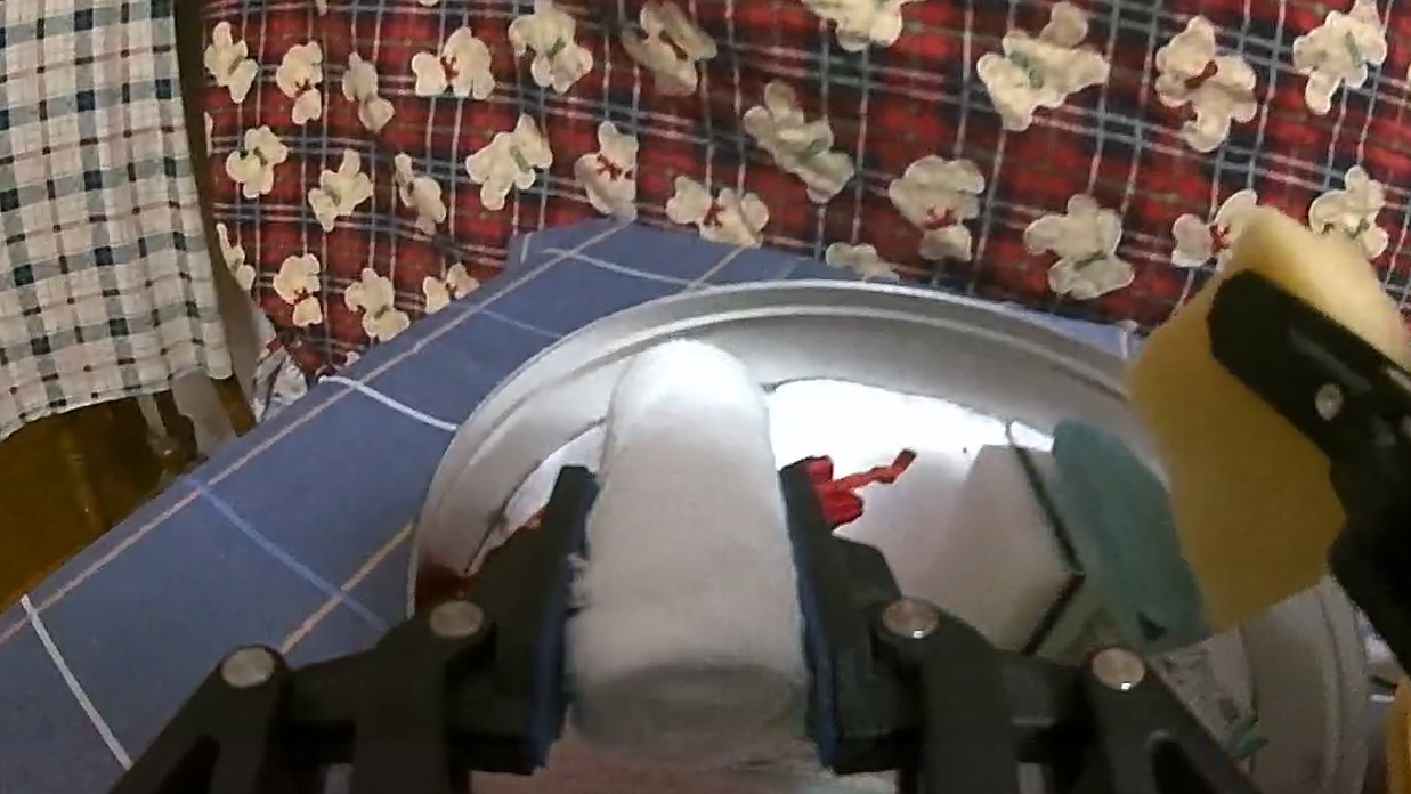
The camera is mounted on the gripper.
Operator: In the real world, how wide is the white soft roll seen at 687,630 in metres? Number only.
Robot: 0.028
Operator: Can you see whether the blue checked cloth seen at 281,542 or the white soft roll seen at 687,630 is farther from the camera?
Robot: blue checked cloth
